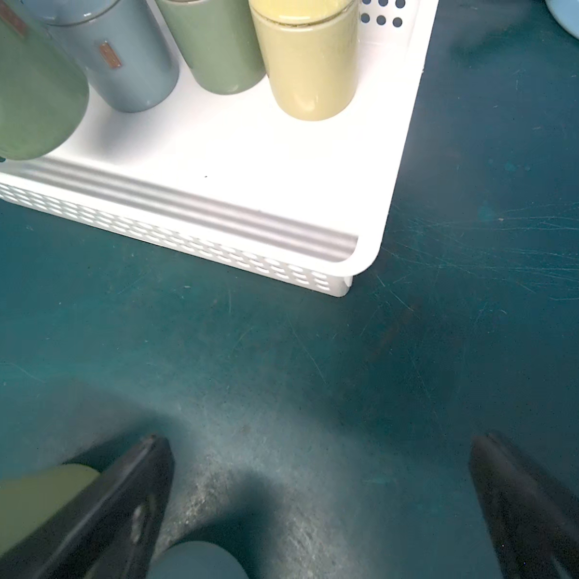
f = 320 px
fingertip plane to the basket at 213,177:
22.7 cm
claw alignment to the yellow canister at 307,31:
left by 0.7 cm and up by 12.9 cm
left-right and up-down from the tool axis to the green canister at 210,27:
left by 8.3 cm and up by 13.7 cm
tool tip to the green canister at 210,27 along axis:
24.2 cm
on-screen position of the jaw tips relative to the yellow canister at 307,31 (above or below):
below
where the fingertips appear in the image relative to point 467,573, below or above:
above
